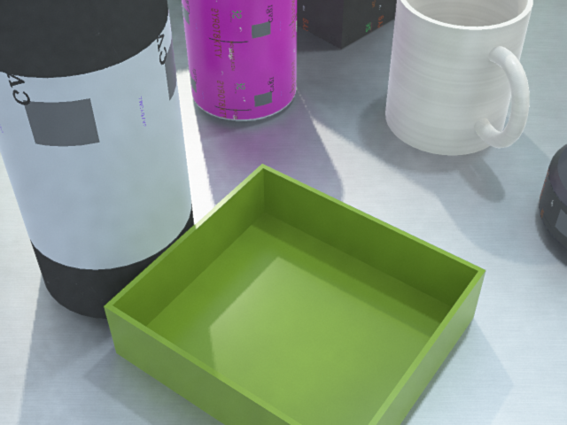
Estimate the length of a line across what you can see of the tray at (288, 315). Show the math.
Physical span ≈ 14.7 cm
Edge pixels: (161, 255), (429, 382)
Span in the image = √((429 − 161)² + (382 − 255)²) = 297 px
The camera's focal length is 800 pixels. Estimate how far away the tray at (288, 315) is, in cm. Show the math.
Distance = focal length × physical span / span in the image = 800 × 14.7 / 297 = 39.6 cm
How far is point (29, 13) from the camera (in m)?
0.297
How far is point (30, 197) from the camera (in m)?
0.373
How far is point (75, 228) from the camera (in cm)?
37.8
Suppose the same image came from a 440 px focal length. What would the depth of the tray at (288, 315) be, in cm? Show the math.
Distance = focal length × physical span / span in the image = 440 × 14.7 / 297 = 21.8 cm
